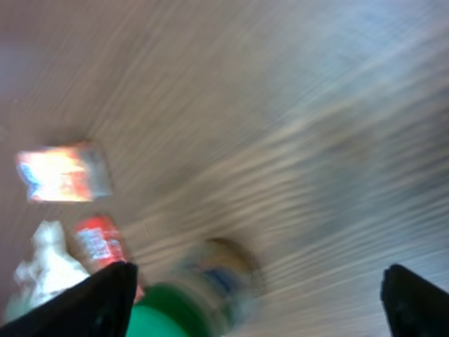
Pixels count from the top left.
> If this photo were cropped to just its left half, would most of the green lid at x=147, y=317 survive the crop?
yes
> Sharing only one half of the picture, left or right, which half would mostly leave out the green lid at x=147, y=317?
right
